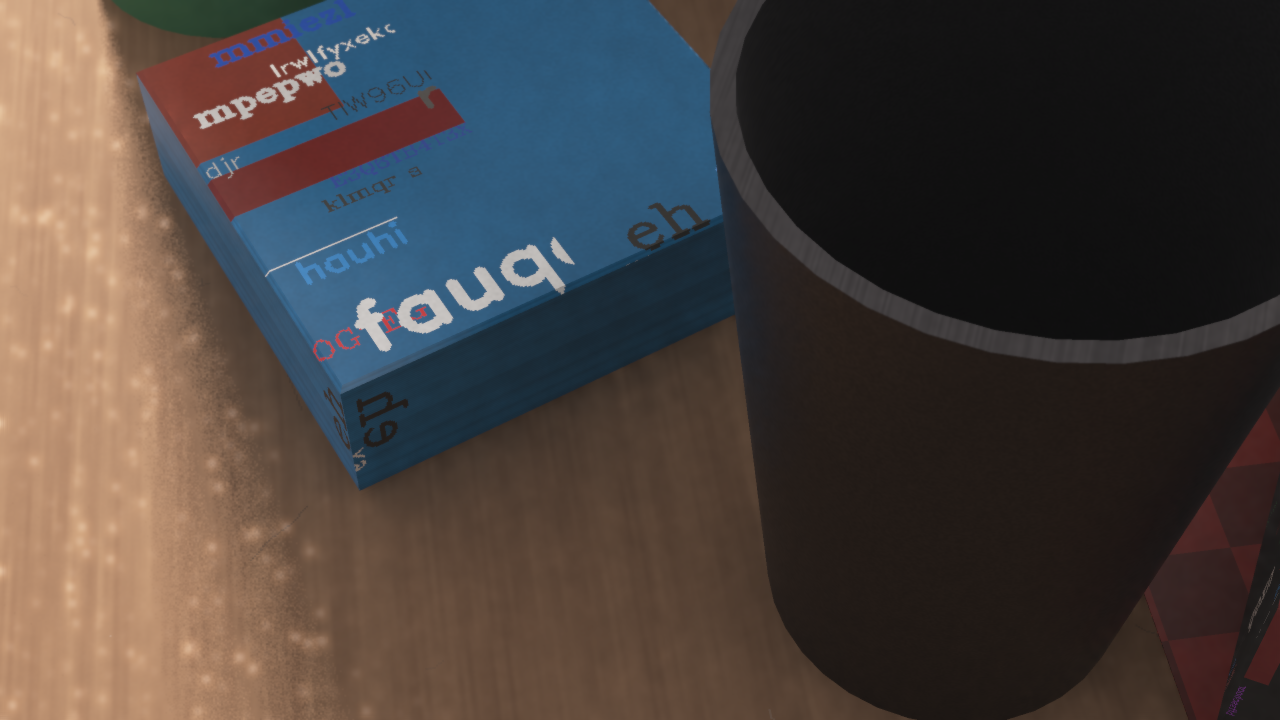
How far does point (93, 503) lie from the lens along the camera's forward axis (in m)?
0.303

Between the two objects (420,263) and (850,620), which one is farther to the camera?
(420,263)

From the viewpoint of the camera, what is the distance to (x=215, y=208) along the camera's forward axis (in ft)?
1.027

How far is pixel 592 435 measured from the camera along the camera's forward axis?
1.022 ft

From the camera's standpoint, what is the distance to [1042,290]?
0.929ft

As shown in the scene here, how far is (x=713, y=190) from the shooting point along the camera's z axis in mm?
309

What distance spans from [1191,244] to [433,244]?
0.114 metres

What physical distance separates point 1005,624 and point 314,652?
103mm

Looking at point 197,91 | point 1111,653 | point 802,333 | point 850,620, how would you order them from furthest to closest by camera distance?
point 197,91 > point 1111,653 > point 850,620 > point 802,333

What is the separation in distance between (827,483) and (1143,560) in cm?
4.3

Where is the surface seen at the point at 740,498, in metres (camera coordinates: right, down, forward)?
(0.016, 0.022, 0.304)

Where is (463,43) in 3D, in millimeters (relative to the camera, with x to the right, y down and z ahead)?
(-30, -54, 330)

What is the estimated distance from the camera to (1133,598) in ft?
0.854

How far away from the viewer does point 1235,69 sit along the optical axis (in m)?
0.241

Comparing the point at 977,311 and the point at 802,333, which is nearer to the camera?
the point at 802,333

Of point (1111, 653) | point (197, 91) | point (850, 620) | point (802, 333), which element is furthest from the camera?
point (197, 91)

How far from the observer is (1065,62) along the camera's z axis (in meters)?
0.256

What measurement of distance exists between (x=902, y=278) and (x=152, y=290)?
0.429ft

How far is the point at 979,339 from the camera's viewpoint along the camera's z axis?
19.7 cm

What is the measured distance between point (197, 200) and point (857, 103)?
12.4 centimetres

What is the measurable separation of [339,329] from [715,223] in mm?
61

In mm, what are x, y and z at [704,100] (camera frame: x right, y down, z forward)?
(11, -43, 322)

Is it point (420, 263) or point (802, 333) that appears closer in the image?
point (802, 333)
